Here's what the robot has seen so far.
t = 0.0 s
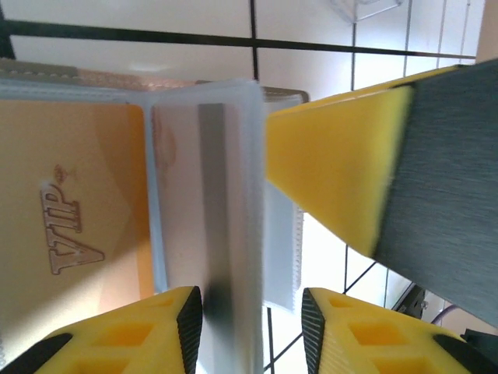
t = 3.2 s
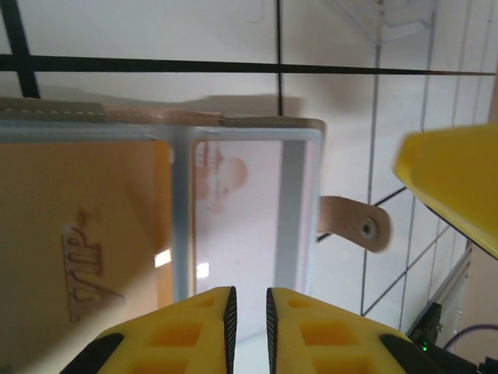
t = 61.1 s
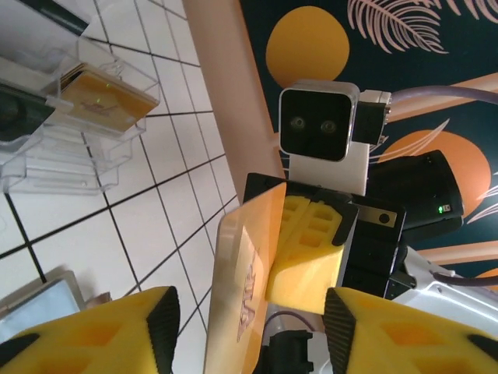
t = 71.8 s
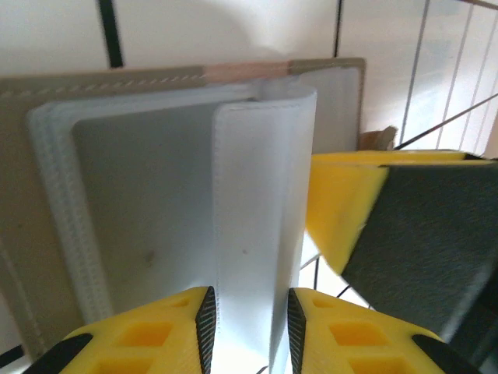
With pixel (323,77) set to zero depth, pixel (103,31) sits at -64 millimetres.
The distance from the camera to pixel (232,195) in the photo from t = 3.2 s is 117 millimetres.
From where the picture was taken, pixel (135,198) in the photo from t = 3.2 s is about 93 millimetres away.
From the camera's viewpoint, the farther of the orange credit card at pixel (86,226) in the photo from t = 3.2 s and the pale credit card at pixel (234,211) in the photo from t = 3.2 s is the pale credit card.
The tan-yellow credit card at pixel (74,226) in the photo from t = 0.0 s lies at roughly 94 millimetres from the camera.
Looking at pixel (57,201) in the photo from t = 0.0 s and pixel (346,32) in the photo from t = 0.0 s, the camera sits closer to pixel (57,201) in the photo from t = 0.0 s.
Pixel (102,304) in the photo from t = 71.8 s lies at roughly 84 millimetres from the camera.
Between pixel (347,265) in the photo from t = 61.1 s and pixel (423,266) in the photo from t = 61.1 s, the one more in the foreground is pixel (347,265) in the photo from t = 61.1 s.
